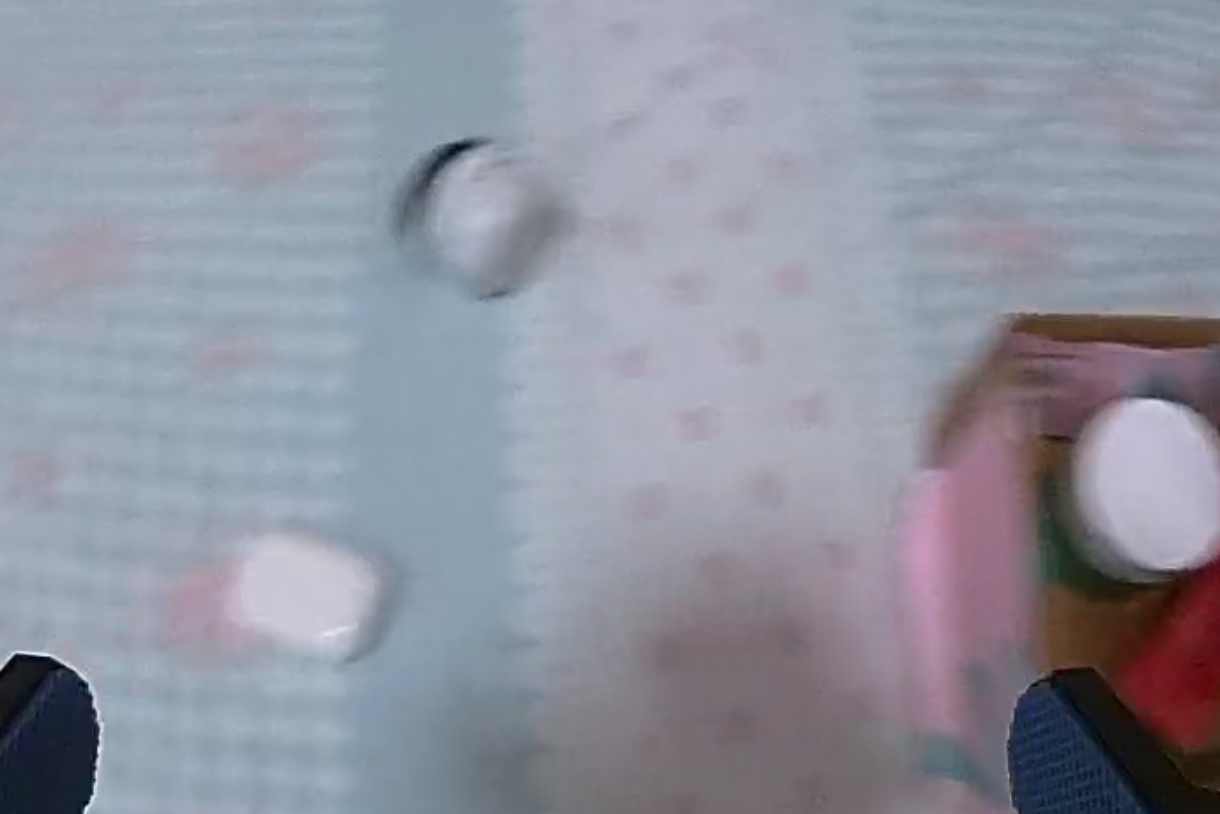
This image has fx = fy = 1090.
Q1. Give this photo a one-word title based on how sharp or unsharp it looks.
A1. Blurry

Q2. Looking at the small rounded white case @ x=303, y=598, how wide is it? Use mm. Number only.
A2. 50

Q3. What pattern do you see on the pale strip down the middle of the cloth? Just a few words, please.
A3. small pinkish spots

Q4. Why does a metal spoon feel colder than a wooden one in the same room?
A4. Metal conducts heat away from your hand faster than wood does.

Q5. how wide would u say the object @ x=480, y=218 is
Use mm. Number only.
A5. 72

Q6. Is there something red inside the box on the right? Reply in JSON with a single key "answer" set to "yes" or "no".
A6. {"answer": "yes"}

